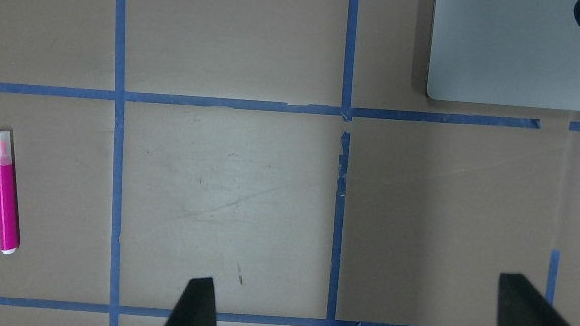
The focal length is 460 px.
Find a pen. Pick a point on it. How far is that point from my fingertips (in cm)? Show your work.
Where the fingertips would meet: pixel (353, 285), depth ≈ 16.0 cm
Pen: pixel (7, 202), depth ≈ 49.5 cm
Forward = object depth - fingertip depth = 49.5 - 16.0 = 33.5 cm
Right of the fingertips ≈ -34.5 cm
Down from the fingertips ≈ 3.2 cm
Total distance = √(forward² + right² + down²) = √(33.5² + (-34.5)² + 3.2²) = 48.2 cm
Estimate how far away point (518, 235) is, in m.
0.509
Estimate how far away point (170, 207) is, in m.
0.506
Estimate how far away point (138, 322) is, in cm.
52.2
